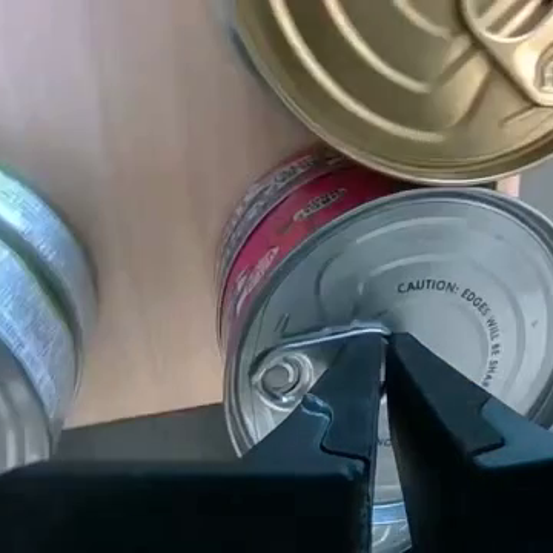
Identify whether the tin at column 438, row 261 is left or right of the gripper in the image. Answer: Right
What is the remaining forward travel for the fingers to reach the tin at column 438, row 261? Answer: Approx. 0.5 inches
